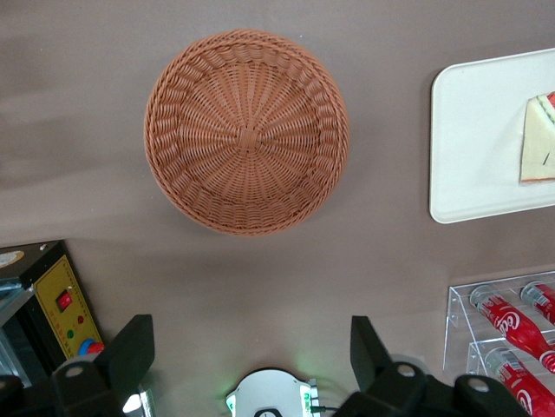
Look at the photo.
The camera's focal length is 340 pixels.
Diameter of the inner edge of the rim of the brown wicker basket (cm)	27.3 centimeters
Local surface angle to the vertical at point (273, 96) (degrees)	90°
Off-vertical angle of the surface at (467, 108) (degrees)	90°
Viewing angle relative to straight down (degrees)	22°
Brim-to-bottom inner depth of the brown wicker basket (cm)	4.5 centimeters
